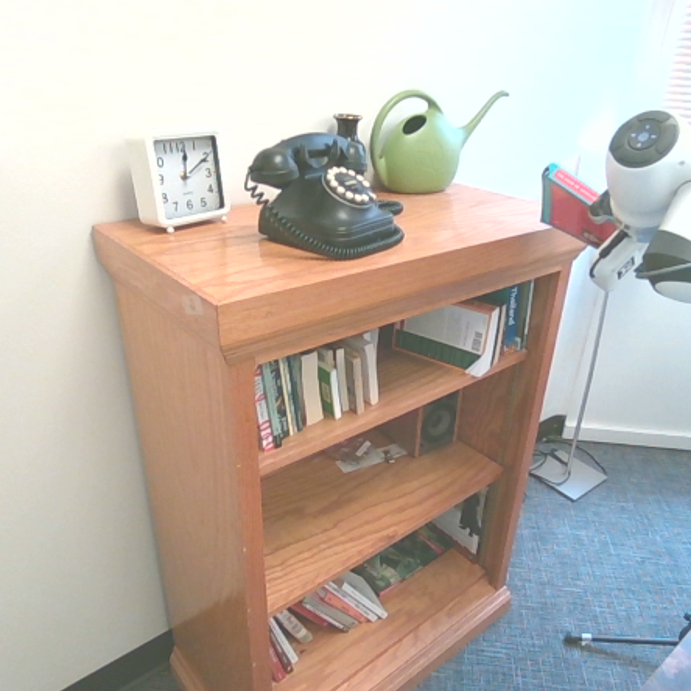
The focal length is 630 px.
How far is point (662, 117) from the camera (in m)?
0.652
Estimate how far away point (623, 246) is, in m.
0.816
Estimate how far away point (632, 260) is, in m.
0.846
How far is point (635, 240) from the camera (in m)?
0.811
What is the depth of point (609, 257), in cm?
82.1
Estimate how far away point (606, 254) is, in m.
0.809
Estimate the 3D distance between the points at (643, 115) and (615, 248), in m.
0.190
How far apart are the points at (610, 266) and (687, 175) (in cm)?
17.6
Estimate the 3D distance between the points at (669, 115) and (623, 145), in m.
0.051
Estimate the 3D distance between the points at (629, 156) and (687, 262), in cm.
12.7
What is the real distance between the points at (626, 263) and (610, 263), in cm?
3.8
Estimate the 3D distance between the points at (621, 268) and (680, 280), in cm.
19.6
